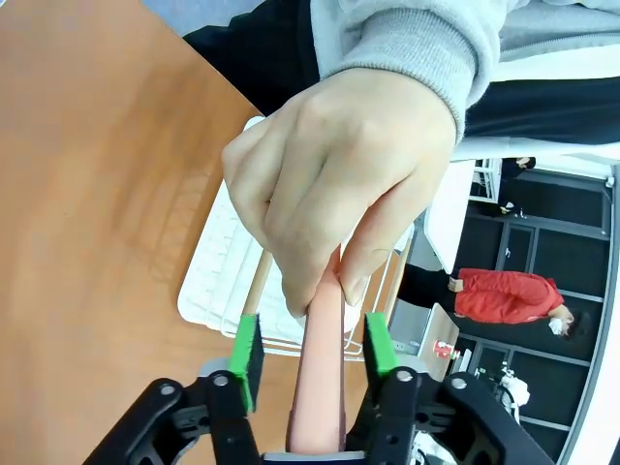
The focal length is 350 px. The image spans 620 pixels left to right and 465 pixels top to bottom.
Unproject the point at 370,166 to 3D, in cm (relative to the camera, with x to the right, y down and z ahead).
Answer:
(2.6, -3.1, 14.7)

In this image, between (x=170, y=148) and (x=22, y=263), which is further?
(x=170, y=148)

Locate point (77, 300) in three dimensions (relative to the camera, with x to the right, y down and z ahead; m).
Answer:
(-0.256, 0.070, 0.325)

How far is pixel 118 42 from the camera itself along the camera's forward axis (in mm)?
309

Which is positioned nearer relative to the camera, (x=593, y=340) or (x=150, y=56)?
(x=150, y=56)

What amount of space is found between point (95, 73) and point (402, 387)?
393mm

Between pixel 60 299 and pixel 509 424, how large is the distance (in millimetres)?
397

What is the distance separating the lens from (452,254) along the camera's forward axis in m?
1.60

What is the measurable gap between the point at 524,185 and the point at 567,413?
342.2 centimetres

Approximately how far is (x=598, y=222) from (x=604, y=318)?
1.42 m

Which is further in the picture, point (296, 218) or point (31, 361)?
point (31, 361)

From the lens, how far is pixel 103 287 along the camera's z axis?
1.153 feet

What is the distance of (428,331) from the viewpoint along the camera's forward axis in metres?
1.86

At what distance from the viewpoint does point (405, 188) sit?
16.5 cm

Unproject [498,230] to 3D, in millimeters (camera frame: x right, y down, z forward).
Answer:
(2904, -118, 4881)

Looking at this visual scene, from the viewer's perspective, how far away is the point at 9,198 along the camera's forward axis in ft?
0.82

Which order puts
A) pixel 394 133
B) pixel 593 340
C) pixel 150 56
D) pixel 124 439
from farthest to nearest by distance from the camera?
pixel 593 340 → pixel 150 56 → pixel 394 133 → pixel 124 439

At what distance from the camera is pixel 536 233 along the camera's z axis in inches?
173.52

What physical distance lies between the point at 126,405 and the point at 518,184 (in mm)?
5783

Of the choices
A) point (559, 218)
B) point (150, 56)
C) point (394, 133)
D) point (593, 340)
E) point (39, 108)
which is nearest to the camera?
point (394, 133)

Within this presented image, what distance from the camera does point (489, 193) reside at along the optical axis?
4738 mm

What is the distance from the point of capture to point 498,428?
3.21 inches

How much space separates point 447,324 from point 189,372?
216.0cm
